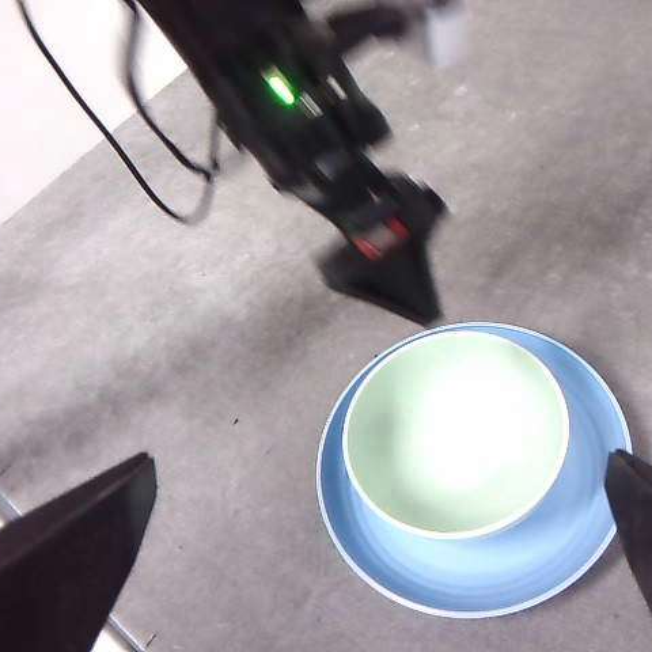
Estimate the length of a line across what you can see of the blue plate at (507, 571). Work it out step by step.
True span ≈ 19.8 cm
Opposite edges: (442, 616), (499, 325)
Span in the image = √((499 - 442)² + (616 - 325)²) = 297 px
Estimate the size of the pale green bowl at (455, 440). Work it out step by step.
True span ≈ 13.6 cm
Opposite edges: (344, 434), (568, 434)
Span in the image = 568 - 344 = 224 px
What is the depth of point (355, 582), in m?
0.387
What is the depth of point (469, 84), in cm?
67.5
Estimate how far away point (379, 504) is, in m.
0.366
